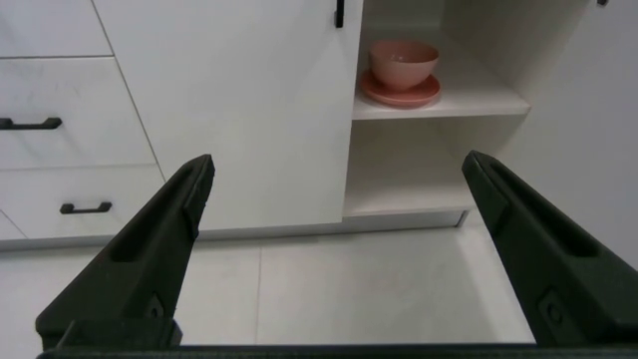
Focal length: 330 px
Report the depth value at the handle at x=52, y=123.
[A] 0.572 metres
[B] 0.280 metres
A

Do you know how wide the pink bowl at x=397, y=69 is?
[A] 0.246 metres
[B] 0.128 metres
[C] 0.067 metres
[D] 0.472 metres
B

Distance, the pink plate at x=420, y=95 to the pink bowl at x=397, y=69?
[A] 0.007 metres
[B] 0.015 metres
[C] 0.073 metres
[D] 0.033 metres
C

